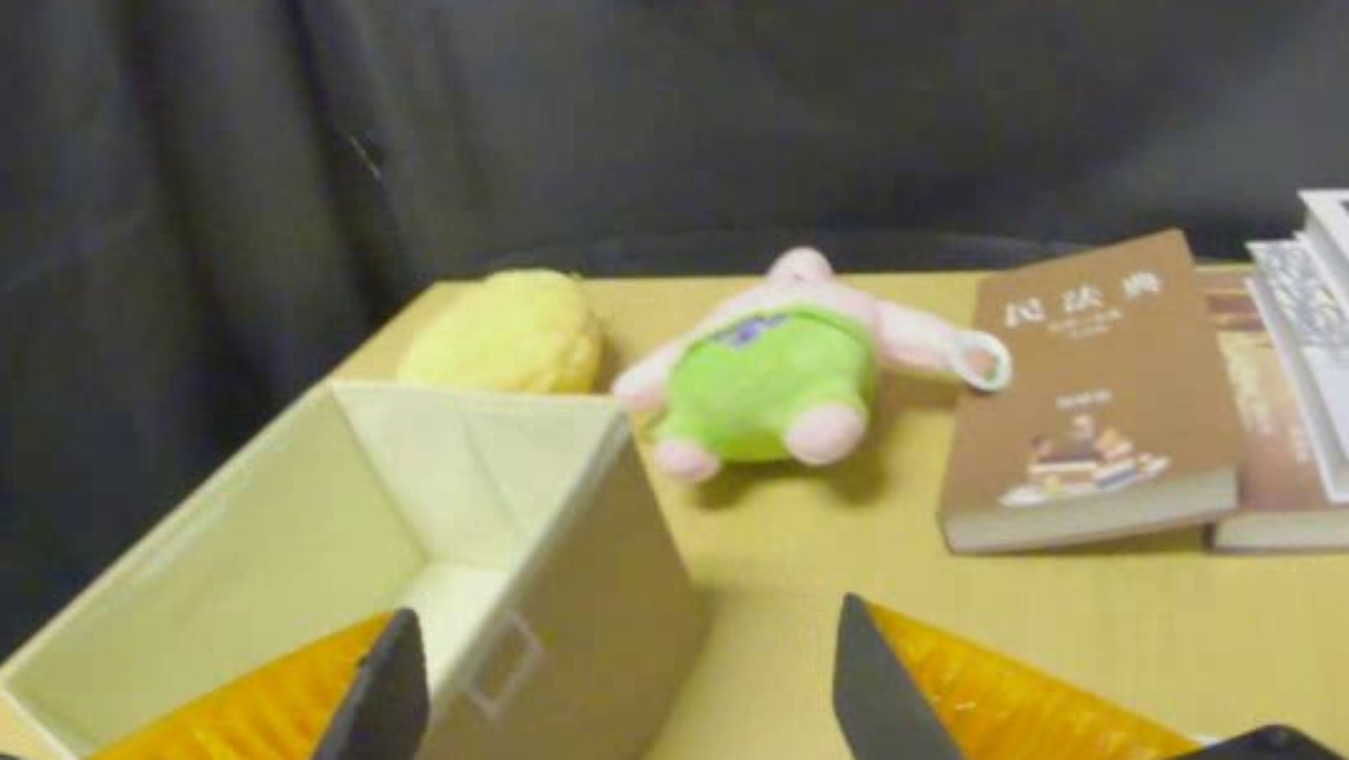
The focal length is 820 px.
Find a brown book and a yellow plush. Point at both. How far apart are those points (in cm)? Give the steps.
Brown book: at (1091, 397), depth: about 42.1 cm
Yellow plush: at (507, 332), depth: about 60.9 cm
Offset in the image plane: about 36.0 cm
Depth offset = 60.9 - 42.1 = 18.8 cm
Total distance = sqrt(offset in the image plane^2 + depth offset^2) = sqrt(36.0^2 + 18.8^2) = 40.6 cm
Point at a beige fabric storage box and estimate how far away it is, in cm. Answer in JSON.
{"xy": [540, 675], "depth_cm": 27.2}
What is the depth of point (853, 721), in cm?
12.2
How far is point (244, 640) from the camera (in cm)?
36.4
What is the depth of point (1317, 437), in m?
0.332
